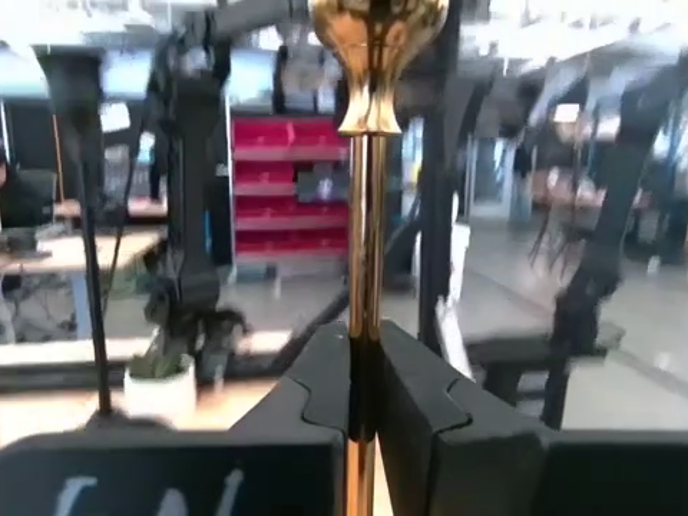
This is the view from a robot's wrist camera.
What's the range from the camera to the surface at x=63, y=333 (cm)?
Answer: 248.0cm from the camera.
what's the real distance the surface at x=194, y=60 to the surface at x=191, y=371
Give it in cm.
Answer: Around 36.2cm, point to point.
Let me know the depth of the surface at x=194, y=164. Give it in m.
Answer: Maybe 0.576m.
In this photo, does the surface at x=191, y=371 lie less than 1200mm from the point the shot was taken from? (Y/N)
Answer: Y
